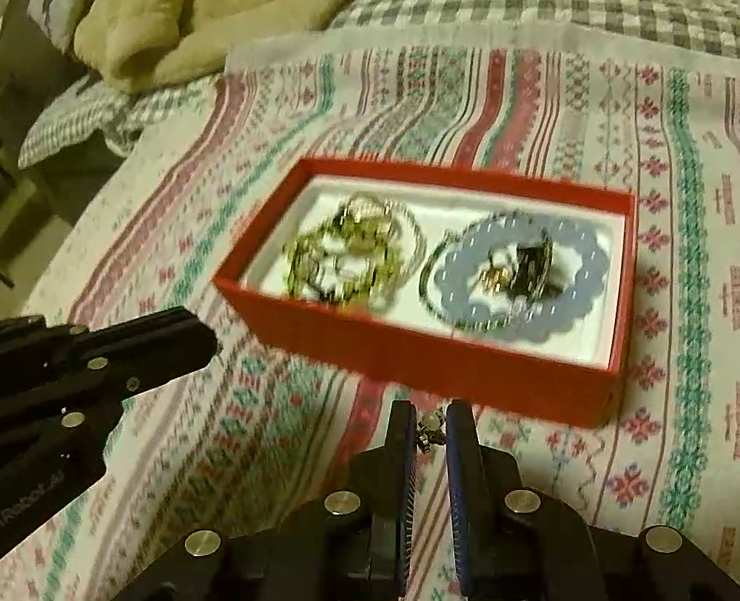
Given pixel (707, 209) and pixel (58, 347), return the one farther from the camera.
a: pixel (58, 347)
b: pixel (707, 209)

b

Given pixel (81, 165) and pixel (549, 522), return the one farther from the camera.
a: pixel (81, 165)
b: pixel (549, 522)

a

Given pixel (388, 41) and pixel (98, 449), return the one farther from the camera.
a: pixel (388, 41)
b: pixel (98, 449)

a

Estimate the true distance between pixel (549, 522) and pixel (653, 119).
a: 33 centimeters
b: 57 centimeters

a

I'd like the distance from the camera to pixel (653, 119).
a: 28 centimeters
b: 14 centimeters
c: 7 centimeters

a

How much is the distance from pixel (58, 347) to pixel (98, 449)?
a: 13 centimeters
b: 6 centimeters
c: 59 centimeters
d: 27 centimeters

b

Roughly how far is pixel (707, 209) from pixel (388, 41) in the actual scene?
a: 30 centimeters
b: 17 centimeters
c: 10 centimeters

a

